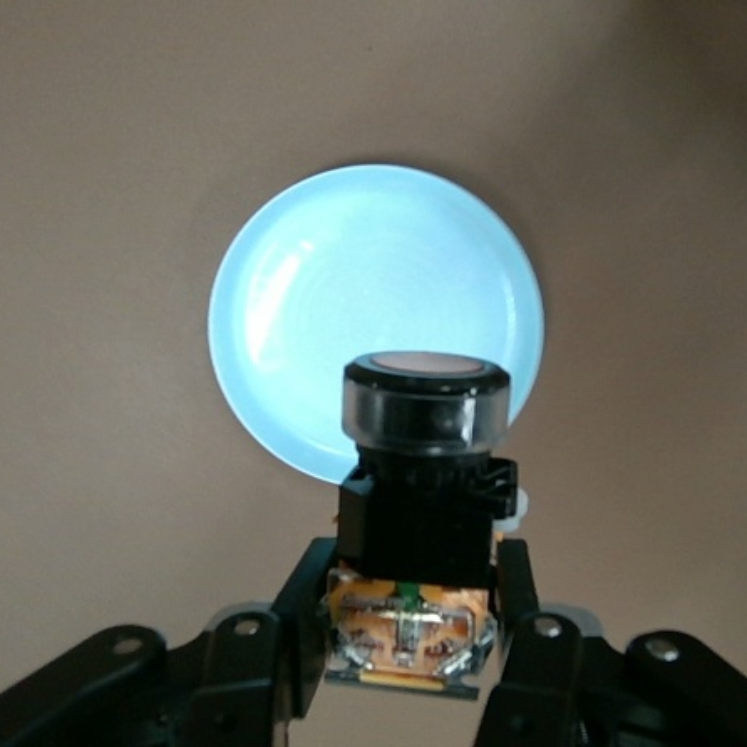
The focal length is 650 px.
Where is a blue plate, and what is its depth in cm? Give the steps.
Location: (367, 260)
Opposite edges: (215, 368), (526, 257)
Size in pixels = sqrt((526 - 215)^2 + (368 - 257)^2) = 330 px
True size ≈ 18.4 cm
Distance = focal length * true size / size in pixels = 650 * 18.4 / 330 = 36.2 cm
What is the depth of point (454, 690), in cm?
13.2
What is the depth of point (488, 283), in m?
0.372
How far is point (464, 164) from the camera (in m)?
0.363
